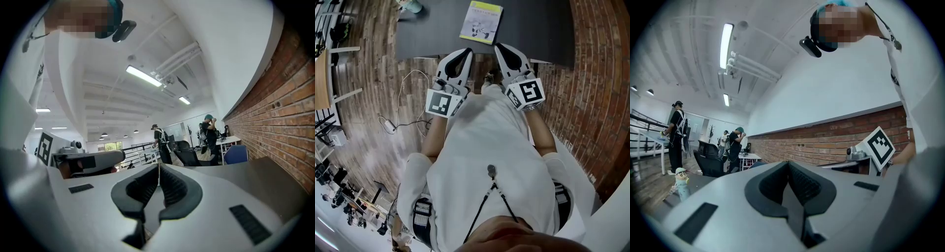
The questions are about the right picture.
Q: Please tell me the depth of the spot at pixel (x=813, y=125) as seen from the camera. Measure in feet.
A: 3.0 feet
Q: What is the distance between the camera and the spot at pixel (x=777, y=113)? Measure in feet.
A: 4.7 feet
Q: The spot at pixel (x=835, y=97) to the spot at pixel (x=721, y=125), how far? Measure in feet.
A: 18.3 feet
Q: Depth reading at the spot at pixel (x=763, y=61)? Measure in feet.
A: 5.6 feet
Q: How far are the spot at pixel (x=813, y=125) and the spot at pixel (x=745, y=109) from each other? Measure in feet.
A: 15.8 feet
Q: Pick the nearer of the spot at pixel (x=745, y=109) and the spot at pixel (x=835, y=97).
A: the spot at pixel (x=835, y=97)
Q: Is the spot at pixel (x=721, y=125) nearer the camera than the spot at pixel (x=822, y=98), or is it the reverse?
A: the spot at pixel (x=822, y=98)
